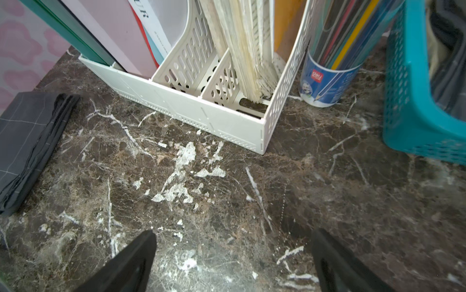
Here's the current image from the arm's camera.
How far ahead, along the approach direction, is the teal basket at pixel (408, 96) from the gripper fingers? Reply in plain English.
About 3.4 inches, forward only.

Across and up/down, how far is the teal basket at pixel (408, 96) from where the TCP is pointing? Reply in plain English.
The move is 6.1 inches to the right and 2.4 inches up.

